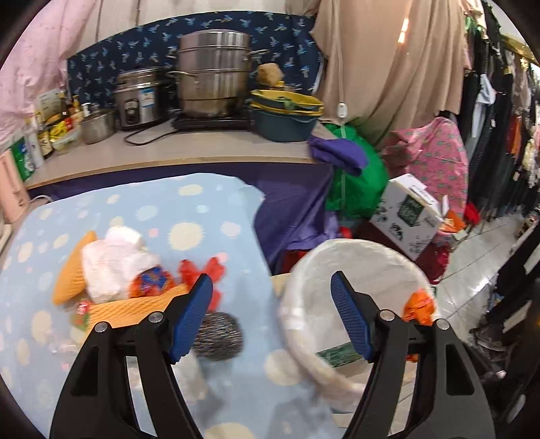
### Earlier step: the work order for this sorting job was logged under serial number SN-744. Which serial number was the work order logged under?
The work order was logged under serial number SN-744.

### If I'm looking through this camera, how far away is the rice cooker @ column 138, row 98? Reply in plain English.
Its depth is about 22.8 inches.

### Which of the point @ column 219, row 334 or the counter @ column 189, row 148 is the shorter distance from the camera? Reply in plain English.
Closer: the point @ column 219, row 334

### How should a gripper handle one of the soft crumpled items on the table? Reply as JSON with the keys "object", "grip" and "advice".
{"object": "white crumpled item", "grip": "gentle pinch", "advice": "Close on a raised fold and lift slowly so nearby items are not dragged along."}

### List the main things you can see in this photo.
Table with crumpled items, white tub, metal pots, counter, curtains, hanging clothes

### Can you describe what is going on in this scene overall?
The view looks over a cluttered room, with dark gripper fingers reaching in from the bottom edge. A table with a light blue dotted cover holds a pile of crumpled items, and a round white tub stands beside it. Behind them are a counter with metal pots, some curtains and a row of hanging clothes.

